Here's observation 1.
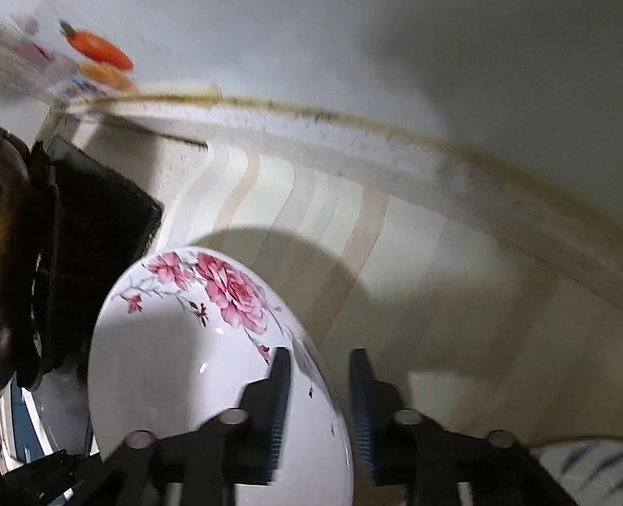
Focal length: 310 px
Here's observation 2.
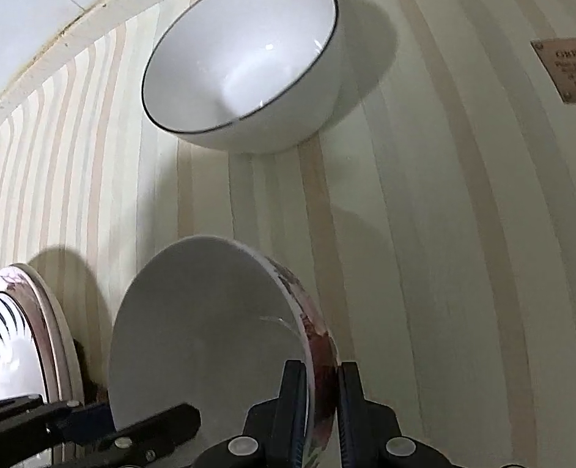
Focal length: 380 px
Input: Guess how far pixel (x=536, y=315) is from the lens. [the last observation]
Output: 5.6 in
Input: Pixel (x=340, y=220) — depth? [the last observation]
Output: 7.5 in
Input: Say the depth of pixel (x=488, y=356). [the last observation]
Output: 5.8 in
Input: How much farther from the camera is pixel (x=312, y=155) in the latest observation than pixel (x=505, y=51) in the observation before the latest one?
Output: 6.4 in
